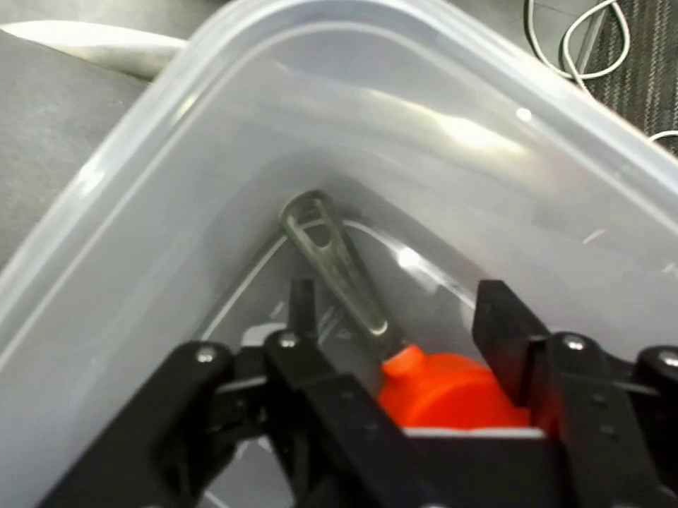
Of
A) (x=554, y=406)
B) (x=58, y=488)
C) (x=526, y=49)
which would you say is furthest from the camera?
(x=526, y=49)

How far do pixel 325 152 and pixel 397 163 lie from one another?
0.025 m

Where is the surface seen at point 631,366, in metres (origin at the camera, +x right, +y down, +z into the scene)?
(0.068, 0.026, 0.126)

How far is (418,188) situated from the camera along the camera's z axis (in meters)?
0.181

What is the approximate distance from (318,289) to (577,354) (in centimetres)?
8.9

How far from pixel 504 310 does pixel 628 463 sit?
68mm

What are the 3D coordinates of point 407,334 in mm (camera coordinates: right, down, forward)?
(24, 29, 187)

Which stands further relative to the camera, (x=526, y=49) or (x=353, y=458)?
(x=526, y=49)

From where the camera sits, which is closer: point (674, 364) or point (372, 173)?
point (674, 364)

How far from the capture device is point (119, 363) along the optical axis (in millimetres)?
176

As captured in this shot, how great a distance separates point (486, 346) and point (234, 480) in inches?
3.93

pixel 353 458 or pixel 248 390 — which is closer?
pixel 353 458

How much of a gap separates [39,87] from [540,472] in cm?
19.5

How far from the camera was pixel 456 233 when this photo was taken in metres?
0.186

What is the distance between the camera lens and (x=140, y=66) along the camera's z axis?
185mm

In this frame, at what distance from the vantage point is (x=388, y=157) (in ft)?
0.583

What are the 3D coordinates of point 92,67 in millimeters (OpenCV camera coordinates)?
(-90, -68, 183)

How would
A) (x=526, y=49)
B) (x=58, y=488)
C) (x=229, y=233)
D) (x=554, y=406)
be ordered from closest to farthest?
(x=58, y=488) → (x=554, y=406) → (x=229, y=233) → (x=526, y=49)

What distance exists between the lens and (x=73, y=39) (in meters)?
0.183

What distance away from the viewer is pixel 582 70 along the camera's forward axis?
1.100 metres

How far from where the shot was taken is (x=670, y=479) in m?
0.116

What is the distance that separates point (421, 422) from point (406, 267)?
6.0cm

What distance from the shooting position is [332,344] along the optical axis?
0.608 feet
